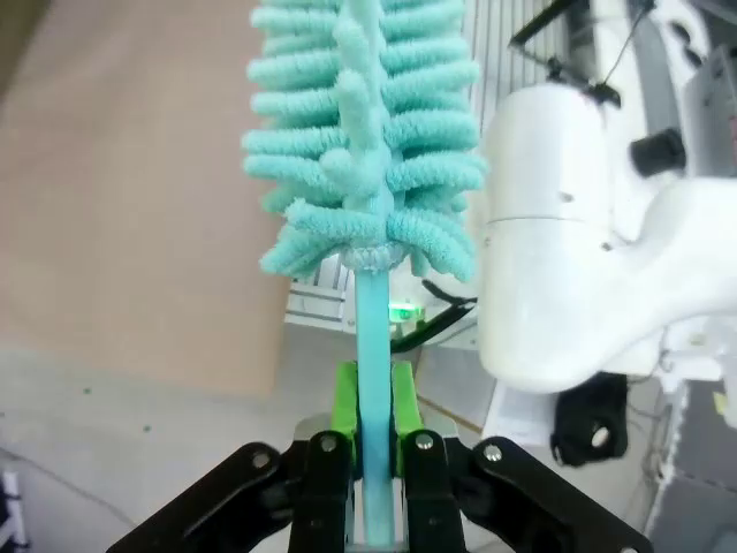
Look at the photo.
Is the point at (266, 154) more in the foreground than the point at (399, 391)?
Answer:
Yes
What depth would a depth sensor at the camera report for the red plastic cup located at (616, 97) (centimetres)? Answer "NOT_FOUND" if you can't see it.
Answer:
NOT_FOUND
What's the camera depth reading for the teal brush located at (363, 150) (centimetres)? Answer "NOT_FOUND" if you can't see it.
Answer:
~10.3 cm
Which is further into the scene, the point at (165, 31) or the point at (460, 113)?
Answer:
The point at (165, 31)
